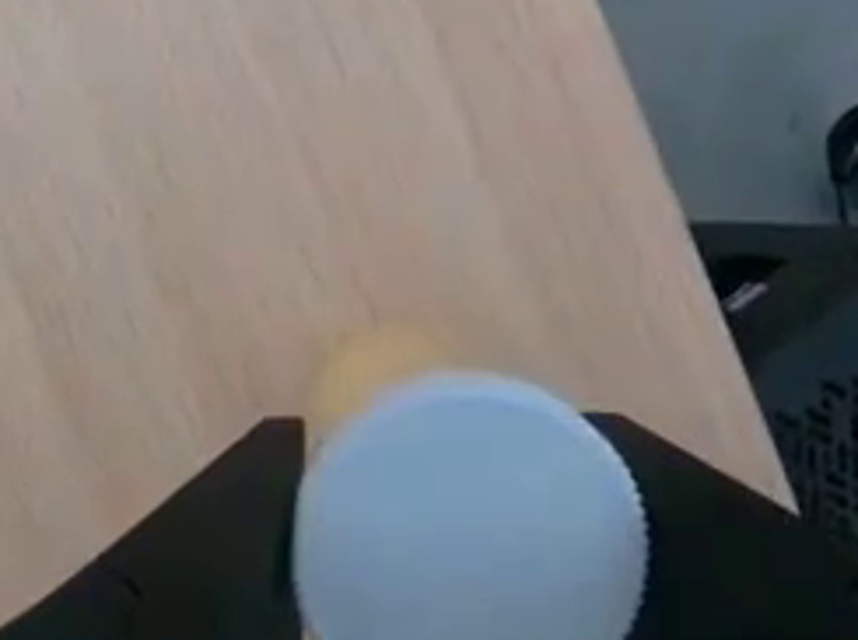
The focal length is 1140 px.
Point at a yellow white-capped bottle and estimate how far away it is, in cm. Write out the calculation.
Position in the image: (467, 547)
Edges: (303, 477), (633, 624)
Span in pixels = √((633 − 303)² + (624 − 477)²) = 361 px
Real span ≈ 2.6 cm
Distance = focal length × real span ÷ span in pixels = 1140 × 2.6 ÷ 361 = 8.2 cm
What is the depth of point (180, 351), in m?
0.144
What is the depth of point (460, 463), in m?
0.083
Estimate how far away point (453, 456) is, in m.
0.083
